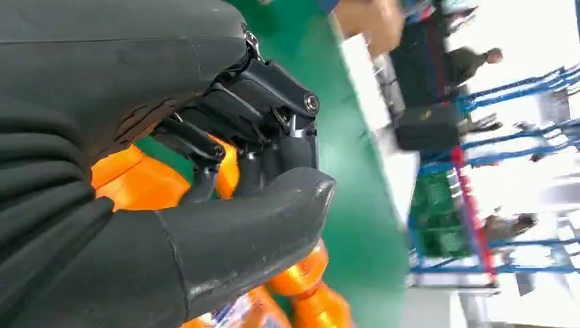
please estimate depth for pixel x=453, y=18 Around 355.6 cm
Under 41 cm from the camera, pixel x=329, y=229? No
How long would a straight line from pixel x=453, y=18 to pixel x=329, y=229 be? Around 403.8 cm
